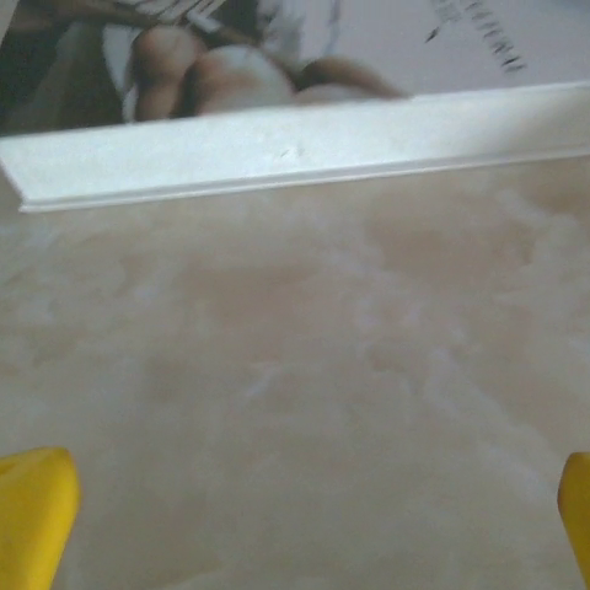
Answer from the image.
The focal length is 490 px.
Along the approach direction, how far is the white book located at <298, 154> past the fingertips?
5.6 inches.

